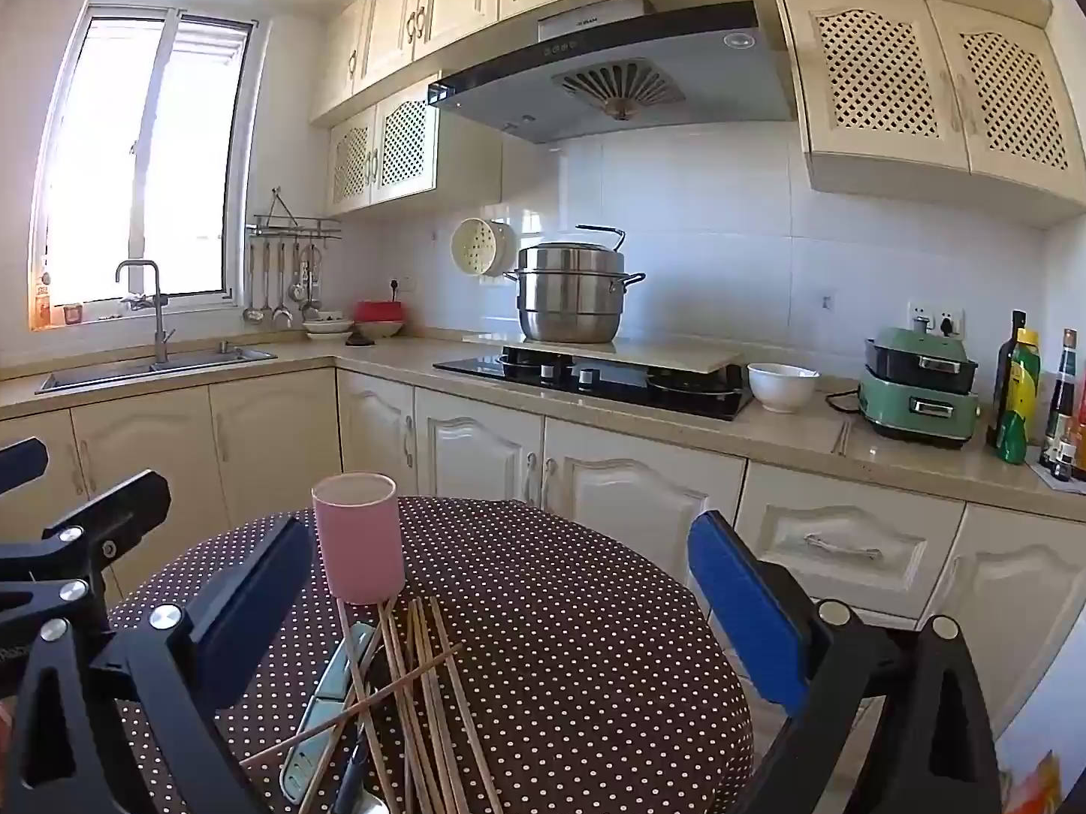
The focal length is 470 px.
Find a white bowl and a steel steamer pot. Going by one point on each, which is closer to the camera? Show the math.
White bowl: at (782, 389), depth ≈ 76.5 cm
Steel steamer pot: at (570, 284), depth ≈ 109.2 cm
Compare the depths: 76.5 < 109.2
Answer: white bowl
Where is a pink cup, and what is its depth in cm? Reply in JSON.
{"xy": [374, 535], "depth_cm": 39.2}
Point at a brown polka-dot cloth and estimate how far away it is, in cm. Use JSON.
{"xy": [603, 687], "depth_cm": 29.6}
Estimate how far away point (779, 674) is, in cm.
6.3
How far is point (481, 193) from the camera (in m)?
1.547
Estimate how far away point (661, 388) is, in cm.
97.7
